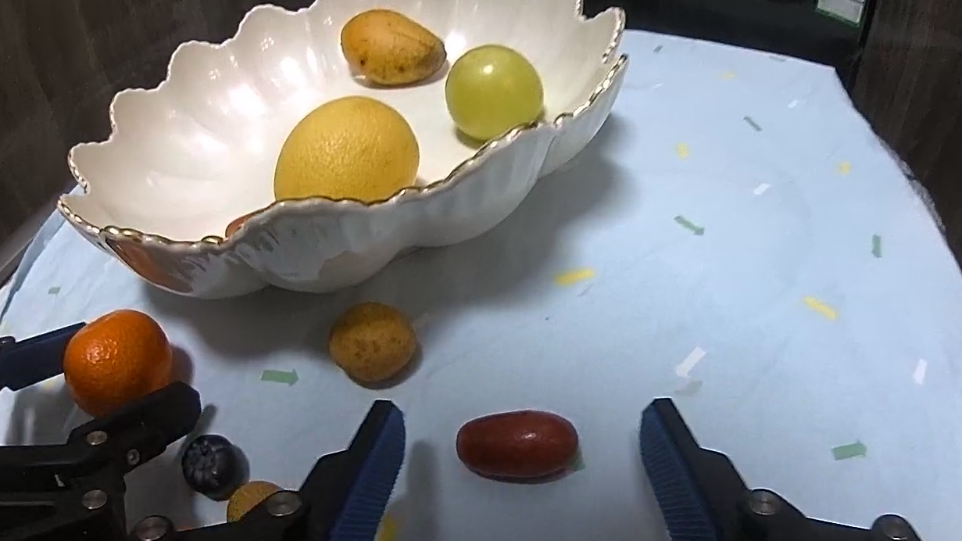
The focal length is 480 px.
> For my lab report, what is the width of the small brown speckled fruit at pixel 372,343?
2.6 cm
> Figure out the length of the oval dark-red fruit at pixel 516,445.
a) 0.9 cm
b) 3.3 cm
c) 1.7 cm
b)
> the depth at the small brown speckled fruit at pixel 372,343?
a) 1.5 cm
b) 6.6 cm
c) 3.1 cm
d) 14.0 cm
d)
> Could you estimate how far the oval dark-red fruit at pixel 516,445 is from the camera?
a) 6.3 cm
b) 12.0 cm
b)
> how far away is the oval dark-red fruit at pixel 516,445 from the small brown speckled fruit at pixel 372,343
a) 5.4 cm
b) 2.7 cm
a)
